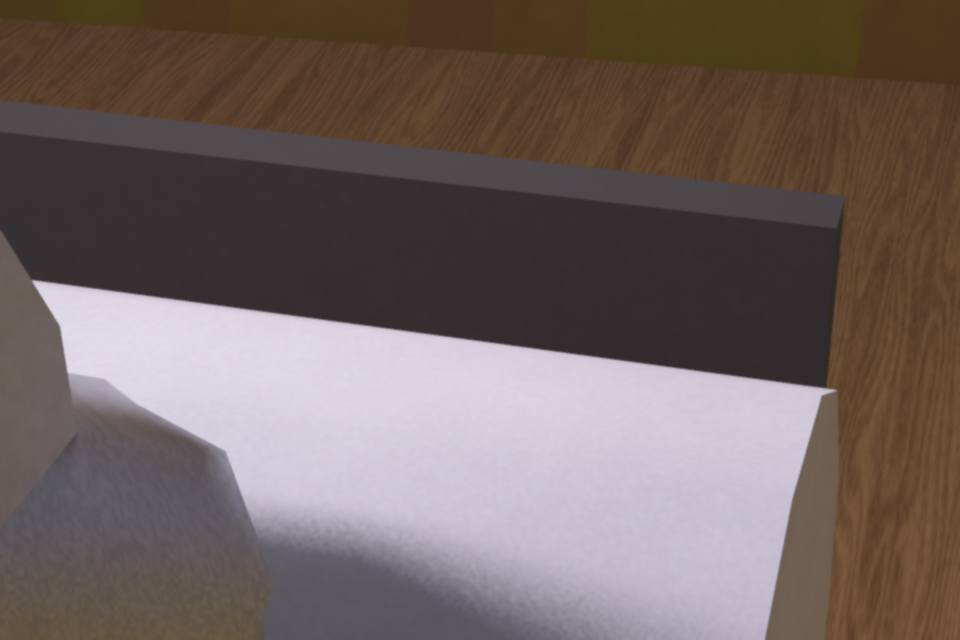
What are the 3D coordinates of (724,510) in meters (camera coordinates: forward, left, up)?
(0.274, -0.025, -0.019)

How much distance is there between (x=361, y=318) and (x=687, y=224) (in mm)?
87

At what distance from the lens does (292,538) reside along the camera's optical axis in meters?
0.28

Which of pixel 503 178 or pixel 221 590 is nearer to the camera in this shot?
pixel 221 590

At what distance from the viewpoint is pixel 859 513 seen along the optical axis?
259.2cm

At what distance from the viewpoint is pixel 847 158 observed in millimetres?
3404

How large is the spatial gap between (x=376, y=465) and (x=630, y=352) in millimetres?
377

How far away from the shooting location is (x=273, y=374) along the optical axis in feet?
0.97

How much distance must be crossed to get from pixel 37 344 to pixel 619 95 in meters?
3.35

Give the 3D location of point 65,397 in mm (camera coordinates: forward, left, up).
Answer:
(266, 41, -8)

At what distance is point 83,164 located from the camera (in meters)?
0.67

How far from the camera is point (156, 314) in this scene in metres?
0.31

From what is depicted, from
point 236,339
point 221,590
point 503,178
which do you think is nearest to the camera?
point 221,590

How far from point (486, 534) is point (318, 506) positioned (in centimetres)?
1.8

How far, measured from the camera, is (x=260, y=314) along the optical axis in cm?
32.1

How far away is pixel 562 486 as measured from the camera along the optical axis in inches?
10.91

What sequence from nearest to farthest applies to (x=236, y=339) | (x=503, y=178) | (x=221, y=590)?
1. (x=221, y=590)
2. (x=236, y=339)
3. (x=503, y=178)

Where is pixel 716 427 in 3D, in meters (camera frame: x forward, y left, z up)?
(0.287, -0.025, -0.012)

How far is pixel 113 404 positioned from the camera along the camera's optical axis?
0.934ft

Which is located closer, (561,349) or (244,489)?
(244,489)

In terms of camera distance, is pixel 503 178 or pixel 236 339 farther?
pixel 503 178

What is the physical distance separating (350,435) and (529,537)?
0.077ft

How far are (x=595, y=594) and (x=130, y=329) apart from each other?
0.07 m
